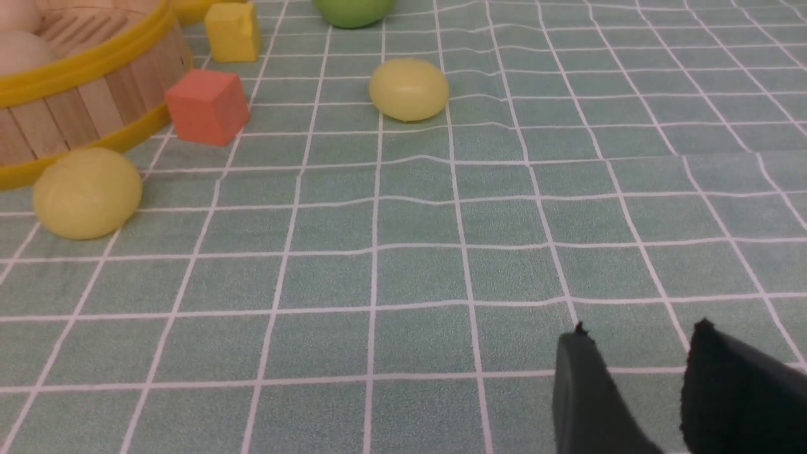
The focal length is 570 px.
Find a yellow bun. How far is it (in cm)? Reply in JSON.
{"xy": [88, 188], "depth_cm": 32.5}
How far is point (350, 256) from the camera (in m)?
0.30
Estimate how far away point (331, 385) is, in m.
0.25
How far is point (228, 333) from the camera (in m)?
0.27
